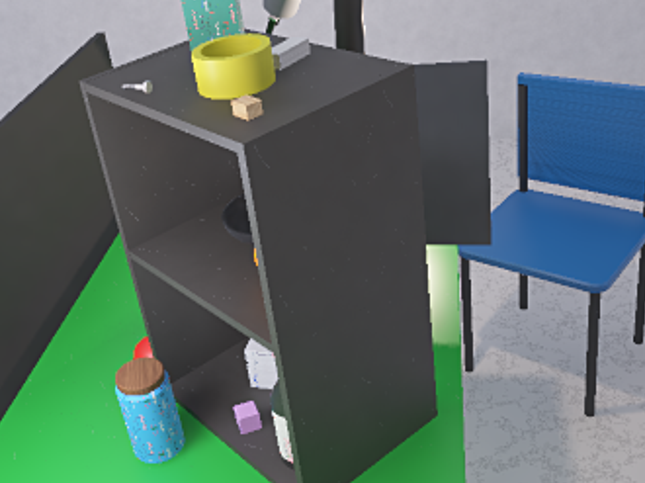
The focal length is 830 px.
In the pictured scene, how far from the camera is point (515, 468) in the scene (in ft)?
7.753

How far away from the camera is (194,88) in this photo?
3.390ft

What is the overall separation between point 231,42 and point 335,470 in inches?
23.33

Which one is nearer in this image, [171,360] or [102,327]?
[171,360]

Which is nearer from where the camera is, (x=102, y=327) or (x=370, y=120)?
(x=370, y=120)

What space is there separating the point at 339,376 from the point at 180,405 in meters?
0.380

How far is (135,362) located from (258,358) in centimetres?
20.2

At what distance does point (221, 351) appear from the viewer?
4.771ft

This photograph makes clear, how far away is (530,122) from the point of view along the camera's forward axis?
2.597m

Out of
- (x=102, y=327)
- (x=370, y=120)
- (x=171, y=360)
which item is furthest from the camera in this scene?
(x=102, y=327)

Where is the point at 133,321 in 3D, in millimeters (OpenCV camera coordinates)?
(-364, 155, 1590)

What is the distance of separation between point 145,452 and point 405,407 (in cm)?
39.2

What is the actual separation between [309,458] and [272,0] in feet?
3.648

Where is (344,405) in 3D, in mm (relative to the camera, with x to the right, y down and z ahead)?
(28, 219, 1131)

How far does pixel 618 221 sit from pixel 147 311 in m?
1.656

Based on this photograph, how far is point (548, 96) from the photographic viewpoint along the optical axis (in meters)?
2.520

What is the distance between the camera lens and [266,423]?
4.251ft

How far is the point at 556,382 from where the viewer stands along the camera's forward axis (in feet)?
8.654

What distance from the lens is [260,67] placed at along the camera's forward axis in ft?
3.232

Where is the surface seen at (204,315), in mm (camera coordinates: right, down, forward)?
(-200, 125, 1400)

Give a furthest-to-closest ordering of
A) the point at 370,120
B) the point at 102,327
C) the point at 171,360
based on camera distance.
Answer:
the point at 102,327 → the point at 171,360 → the point at 370,120

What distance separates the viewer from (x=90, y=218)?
1.940 metres
